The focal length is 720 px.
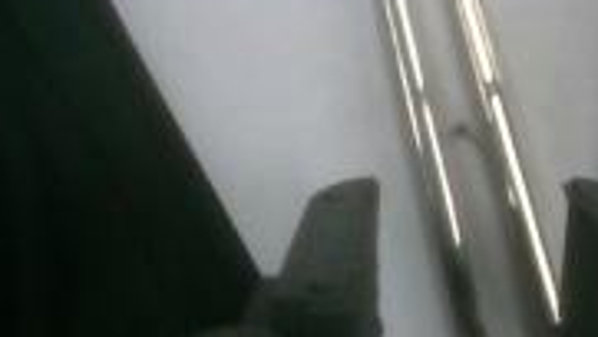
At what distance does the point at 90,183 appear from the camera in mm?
204

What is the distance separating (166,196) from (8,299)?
4.9cm

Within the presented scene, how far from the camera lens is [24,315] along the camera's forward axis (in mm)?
206

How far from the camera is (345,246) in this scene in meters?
0.08

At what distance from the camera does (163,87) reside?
0.14m

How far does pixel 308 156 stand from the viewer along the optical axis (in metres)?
0.14

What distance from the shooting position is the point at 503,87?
0.13 m

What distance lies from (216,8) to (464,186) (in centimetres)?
5.8

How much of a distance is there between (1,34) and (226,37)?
83 millimetres

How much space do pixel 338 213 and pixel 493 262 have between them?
4.9 cm

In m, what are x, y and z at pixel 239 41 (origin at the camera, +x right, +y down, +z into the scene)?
(-0.011, -0.024, 0.139)

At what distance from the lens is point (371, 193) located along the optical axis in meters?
0.10

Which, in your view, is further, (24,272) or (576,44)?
(24,272)

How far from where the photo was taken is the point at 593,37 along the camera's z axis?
5.09 inches

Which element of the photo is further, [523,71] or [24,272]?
[24,272]

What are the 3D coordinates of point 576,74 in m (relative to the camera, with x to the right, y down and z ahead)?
(0.052, -0.018, 0.129)

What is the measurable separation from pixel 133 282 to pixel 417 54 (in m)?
0.11

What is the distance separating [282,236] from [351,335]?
6.3cm

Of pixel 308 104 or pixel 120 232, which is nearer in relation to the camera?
pixel 308 104

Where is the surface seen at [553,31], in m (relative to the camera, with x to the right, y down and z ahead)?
(0.048, -0.026, 0.130)

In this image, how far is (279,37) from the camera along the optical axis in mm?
138
